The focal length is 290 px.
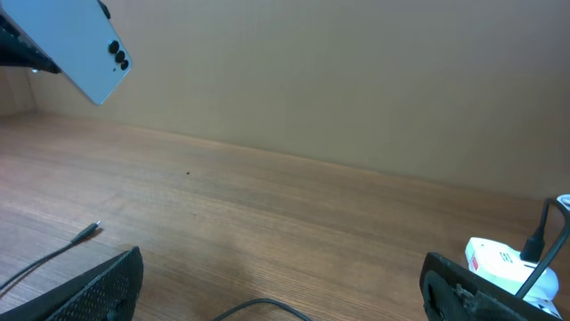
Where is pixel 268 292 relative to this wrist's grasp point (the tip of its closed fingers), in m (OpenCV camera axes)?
(-0.015, 0.110, 0.219)

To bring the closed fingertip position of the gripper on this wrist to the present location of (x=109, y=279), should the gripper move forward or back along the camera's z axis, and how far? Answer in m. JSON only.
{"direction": "back", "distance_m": 0.018}

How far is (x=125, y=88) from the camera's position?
73.8 cm

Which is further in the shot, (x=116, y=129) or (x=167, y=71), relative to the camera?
(x=116, y=129)

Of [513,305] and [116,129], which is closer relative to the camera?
[513,305]

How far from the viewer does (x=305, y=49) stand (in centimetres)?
56.6

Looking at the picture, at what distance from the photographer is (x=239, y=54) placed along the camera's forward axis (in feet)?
2.004

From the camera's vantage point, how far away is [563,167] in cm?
50.8

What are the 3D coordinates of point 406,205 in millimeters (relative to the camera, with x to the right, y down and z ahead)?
(214, 79, 494)

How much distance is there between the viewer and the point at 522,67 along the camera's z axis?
1.543ft

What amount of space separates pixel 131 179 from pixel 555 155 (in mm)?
756

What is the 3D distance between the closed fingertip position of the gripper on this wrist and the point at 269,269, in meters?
0.268

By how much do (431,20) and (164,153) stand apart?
22.64 inches

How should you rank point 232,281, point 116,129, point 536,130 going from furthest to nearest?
point 116,129 → point 536,130 → point 232,281

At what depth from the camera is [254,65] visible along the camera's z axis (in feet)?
2.004

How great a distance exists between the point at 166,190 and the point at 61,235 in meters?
0.158

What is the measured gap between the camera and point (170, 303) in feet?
0.965

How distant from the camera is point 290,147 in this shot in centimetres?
65.8

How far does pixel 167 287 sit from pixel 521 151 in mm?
615

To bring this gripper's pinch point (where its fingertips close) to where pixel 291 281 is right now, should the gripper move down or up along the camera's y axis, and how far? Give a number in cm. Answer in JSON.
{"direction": "down", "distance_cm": 10.4}

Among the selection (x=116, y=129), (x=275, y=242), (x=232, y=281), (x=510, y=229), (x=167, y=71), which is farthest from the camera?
(x=116, y=129)

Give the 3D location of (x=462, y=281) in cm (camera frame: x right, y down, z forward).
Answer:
(4.7, 3.1, 7.4)

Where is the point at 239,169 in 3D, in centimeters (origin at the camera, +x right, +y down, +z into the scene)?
(-8.6, 2.1, 58.2)

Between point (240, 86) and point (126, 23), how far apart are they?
311 mm

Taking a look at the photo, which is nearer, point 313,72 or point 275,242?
point 275,242

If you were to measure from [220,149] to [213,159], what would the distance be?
0.053 meters

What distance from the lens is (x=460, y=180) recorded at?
57.2cm
